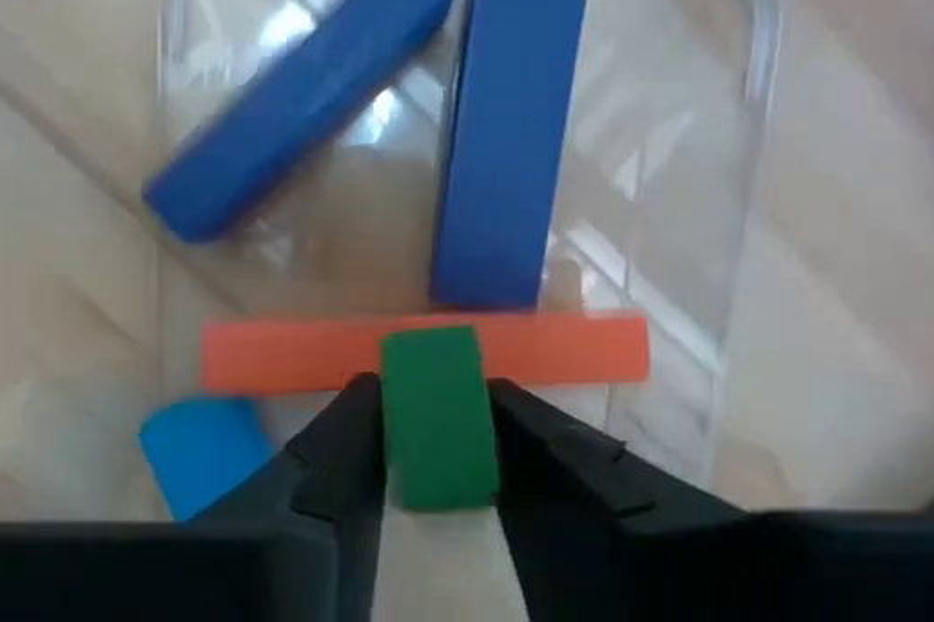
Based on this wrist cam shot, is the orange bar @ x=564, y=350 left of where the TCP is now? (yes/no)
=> No
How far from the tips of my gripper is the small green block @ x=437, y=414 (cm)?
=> roughly 2.9 cm
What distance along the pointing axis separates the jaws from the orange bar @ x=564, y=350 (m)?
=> Approximately 0.015 m.
